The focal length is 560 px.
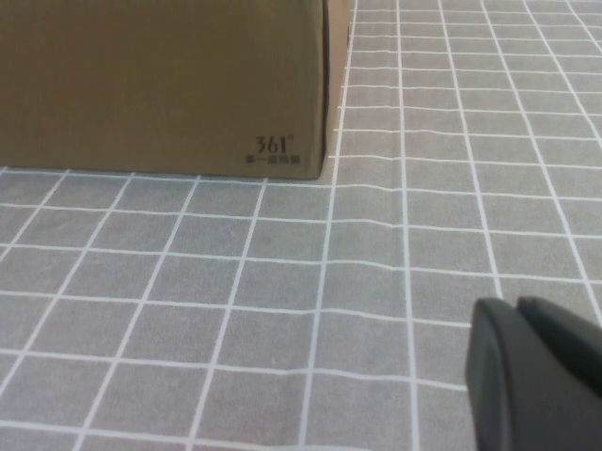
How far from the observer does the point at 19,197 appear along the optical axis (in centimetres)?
38.7

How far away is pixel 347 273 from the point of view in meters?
0.322

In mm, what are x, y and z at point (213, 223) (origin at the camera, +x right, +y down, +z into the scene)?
(-51, -6, 361)

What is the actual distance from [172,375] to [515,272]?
0.637 ft

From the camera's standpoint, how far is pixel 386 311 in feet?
0.982

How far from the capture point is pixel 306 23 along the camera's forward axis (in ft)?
1.045

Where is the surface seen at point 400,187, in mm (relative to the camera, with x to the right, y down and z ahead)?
(73, -30, 385)

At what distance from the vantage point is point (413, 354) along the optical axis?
0.278 m

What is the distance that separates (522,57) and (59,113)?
417 millimetres

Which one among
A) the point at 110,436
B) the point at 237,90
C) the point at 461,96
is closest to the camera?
the point at 110,436

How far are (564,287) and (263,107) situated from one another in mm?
204

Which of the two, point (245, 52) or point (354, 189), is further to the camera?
point (354, 189)

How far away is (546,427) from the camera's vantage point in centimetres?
7.7

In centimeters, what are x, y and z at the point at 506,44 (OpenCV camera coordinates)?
(21.2, -18.7, 56.8)

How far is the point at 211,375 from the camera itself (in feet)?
0.890

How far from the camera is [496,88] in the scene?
49.5 centimetres

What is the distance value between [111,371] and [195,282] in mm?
68

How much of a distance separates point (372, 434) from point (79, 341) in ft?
0.500

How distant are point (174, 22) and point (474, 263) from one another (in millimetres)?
220

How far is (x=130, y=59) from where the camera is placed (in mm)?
344

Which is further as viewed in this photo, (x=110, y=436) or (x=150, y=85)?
(x=150, y=85)

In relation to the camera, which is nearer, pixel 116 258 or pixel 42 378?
pixel 42 378

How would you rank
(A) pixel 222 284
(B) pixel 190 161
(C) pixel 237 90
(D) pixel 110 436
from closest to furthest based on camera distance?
(D) pixel 110 436, (A) pixel 222 284, (C) pixel 237 90, (B) pixel 190 161
